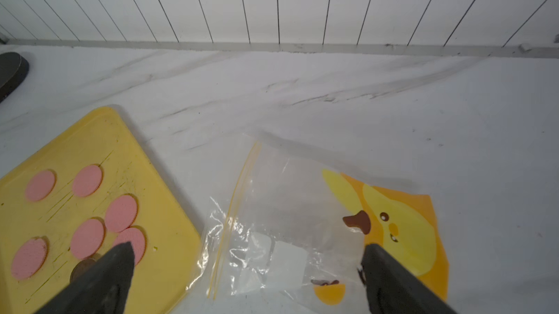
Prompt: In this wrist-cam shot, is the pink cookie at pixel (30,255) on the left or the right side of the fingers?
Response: Left

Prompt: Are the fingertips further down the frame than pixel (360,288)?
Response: No

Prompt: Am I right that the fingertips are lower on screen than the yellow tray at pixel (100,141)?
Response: Yes

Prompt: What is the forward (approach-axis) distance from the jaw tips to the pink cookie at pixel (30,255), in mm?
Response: Roughly 127 mm

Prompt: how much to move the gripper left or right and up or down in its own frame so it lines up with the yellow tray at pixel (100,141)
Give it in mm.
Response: Left 234 mm / down 100 mm

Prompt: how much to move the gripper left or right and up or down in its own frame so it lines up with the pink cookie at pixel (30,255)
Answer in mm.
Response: Left 272 mm / down 180 mm

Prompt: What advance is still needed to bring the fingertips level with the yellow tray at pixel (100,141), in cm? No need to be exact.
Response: Roughly 25 cm

